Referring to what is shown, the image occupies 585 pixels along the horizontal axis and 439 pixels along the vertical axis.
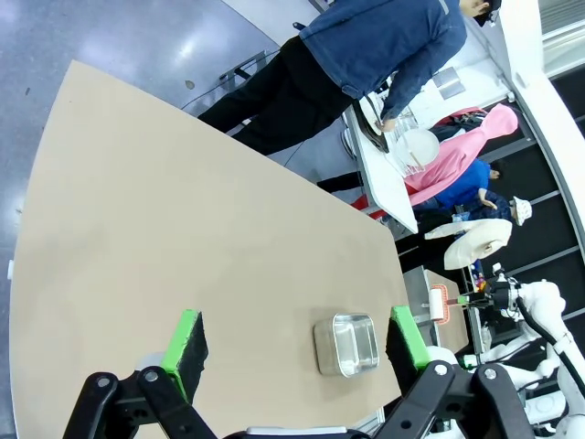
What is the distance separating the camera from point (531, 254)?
3.641m

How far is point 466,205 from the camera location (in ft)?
9.672

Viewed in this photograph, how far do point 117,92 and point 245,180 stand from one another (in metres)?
0.288

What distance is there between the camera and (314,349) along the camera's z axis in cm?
61.9

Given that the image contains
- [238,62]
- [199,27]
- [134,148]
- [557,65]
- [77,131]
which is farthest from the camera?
[557,65]

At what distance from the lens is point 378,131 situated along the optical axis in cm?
154.7

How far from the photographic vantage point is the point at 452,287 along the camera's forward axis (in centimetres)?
243.8

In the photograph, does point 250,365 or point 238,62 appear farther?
point 238,62

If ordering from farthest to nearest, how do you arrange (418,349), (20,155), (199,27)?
(199,27) → (20,155) → (418,349)

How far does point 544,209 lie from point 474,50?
2770 millimetres

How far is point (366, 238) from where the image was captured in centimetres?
102.3

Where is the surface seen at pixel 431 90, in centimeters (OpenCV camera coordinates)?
(232.5, -223.4, 487.2)

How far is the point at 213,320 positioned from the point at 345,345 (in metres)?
0.362

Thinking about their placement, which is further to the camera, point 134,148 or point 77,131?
point 134,148

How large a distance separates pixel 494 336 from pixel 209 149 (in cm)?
467.2

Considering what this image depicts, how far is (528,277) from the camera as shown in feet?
11.887

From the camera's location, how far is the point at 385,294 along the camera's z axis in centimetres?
99.5

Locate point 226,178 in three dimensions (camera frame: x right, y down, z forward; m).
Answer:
(-0.118, -0.082, 0.583)

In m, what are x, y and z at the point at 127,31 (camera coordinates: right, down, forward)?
(-0.922, -1.082, 1.479)

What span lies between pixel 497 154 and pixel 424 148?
3.437 meters

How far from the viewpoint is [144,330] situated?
1.190ft

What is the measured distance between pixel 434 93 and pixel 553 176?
2351 millimetres

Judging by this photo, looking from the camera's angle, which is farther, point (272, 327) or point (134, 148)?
point (272, 327)
